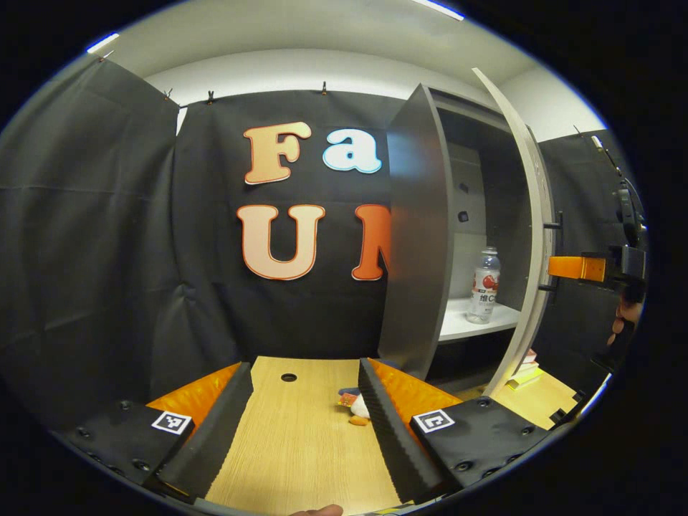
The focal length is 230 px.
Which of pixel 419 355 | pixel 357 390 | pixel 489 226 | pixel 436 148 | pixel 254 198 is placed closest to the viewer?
pixel 436 148

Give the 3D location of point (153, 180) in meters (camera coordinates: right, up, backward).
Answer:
(-0.678, 0.334, -0.574)

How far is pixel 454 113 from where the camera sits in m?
0.39

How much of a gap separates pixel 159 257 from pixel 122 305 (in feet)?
0.82

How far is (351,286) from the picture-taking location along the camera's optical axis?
0.86 metres

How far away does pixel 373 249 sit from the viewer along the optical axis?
33.02 inches

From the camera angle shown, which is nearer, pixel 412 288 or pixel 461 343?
pixel 412 288

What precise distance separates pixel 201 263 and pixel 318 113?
879 millimetres

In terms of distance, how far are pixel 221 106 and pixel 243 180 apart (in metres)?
0.49

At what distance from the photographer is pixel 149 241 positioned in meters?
0.58

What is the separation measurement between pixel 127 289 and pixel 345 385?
819 mm

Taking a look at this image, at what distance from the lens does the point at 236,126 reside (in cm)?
75.6

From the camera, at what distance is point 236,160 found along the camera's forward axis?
2.533 ft

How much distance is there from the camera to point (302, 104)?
2.612 feet

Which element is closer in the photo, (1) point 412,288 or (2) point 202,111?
(1) point 412,288

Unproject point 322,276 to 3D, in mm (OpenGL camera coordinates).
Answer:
(-77, -77, -839)

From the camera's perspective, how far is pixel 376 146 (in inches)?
33.59

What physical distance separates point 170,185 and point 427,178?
0.89 m

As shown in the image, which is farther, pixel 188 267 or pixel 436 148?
pixel 188 267

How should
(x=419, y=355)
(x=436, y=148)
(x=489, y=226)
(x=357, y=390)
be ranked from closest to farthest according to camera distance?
(x=436, y=148), (x=419, y=355), (x=357, y=390), (x=489, y=226)

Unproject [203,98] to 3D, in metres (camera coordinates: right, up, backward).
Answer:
(-0.633, 0.917, -0.699)

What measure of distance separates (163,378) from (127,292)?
407 millimetres

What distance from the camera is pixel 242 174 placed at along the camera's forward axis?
783mm
